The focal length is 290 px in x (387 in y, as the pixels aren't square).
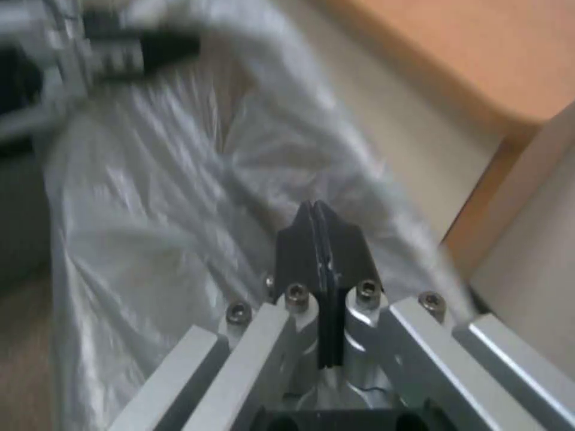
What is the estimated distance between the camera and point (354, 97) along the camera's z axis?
306 millimetres

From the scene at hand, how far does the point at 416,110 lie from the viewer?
0.254m

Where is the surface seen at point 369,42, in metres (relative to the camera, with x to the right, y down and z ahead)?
(0.077, -0.123, 0.274)

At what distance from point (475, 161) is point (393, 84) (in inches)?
3.43

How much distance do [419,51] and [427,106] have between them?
0.035 metres

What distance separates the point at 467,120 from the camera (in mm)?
223

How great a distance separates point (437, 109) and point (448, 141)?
2.2cm

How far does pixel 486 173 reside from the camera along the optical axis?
22.4cm

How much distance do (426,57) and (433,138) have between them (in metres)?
0.050

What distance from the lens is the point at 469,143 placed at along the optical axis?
8.94 inches

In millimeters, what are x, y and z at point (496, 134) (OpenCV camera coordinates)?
(152, -44, 210)

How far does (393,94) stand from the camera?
10.58 inches

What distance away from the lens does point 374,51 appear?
0.272 meters

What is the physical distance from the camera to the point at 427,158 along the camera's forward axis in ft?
0.846
